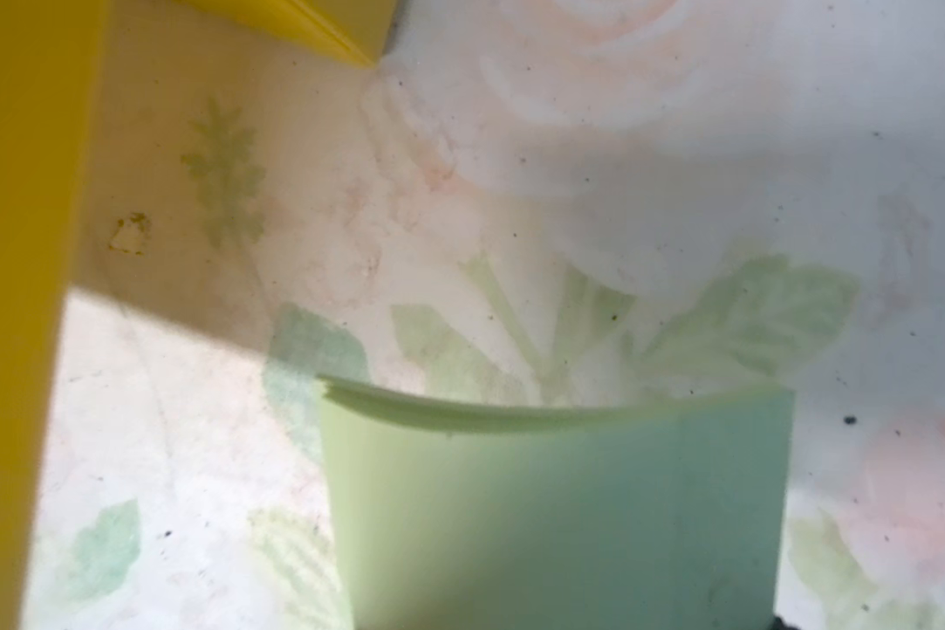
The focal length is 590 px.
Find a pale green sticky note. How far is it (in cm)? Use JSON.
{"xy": [558, 574], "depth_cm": 7.1}
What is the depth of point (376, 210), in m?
0.15
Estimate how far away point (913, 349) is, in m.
0.15
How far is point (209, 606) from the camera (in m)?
0.17
